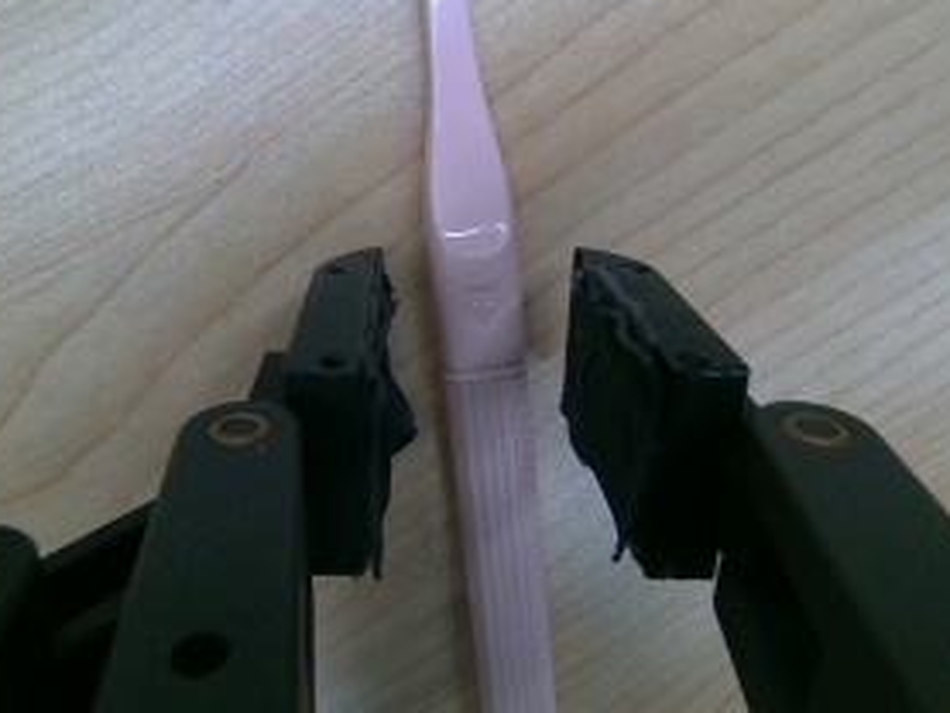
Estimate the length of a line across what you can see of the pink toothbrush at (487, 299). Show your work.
Real size ≈ 1.3 cm
Edges: (435, 306), (520, 296)
Apparent size = √((520 − 435)² + (306 − 296)²) = 86 px
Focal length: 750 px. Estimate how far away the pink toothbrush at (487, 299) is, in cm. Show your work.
Depth = focal length × real size / apparent size = 750 × 1.3 / 86 = 11.3 cm
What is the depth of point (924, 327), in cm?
12.0
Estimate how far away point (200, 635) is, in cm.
5.1
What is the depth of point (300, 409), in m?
0.073
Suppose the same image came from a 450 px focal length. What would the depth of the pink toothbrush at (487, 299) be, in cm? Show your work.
Depth = focal length × real size / apparent size = 450 × 1.3 / 86 = 6.8 cm
